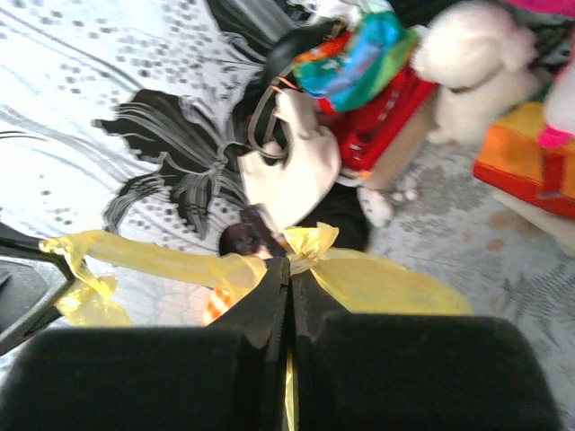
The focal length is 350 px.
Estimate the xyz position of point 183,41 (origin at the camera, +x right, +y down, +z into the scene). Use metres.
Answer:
(-0.218, -0.371, 0.718)

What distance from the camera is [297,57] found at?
659 mm

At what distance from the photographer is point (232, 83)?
0.795 meters

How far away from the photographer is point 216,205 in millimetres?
833

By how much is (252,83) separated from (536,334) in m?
0.726

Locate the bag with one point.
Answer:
(395,283)

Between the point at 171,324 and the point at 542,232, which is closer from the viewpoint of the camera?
the point at 542,232

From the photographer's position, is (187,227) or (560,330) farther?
(187,227)

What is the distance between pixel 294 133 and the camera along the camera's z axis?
62.0cm

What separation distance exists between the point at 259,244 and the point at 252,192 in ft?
0.413

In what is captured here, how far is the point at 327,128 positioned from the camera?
64.3 centimetres

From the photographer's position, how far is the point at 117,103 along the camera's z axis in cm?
67.1

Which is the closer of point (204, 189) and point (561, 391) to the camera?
point (561, 391)

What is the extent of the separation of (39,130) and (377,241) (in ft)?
2.084

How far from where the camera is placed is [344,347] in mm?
33

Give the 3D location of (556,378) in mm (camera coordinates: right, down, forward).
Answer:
(291, 172, 374)

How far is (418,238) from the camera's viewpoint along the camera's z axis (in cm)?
58.2
